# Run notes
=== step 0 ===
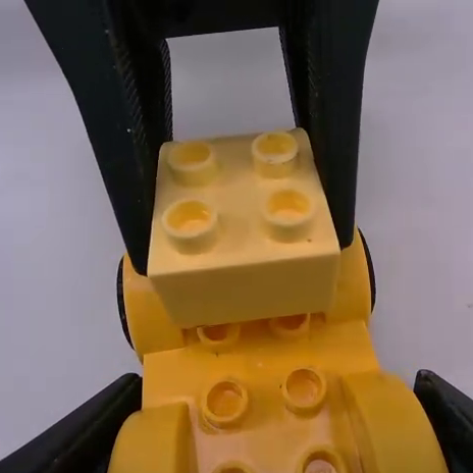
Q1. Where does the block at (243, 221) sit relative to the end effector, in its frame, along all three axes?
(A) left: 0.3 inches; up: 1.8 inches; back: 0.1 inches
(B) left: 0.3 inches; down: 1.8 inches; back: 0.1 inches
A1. (A) left: 0.3 inches; up: 1.8 inches; back: 0.1 inches

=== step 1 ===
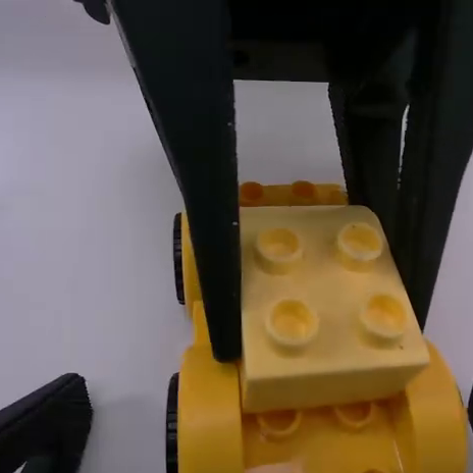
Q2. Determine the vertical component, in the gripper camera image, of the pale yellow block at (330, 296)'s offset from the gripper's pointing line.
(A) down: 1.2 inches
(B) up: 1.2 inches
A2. (B) up: 1.2 inches

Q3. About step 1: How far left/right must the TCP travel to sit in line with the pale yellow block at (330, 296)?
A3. Right: 0.4 inches.

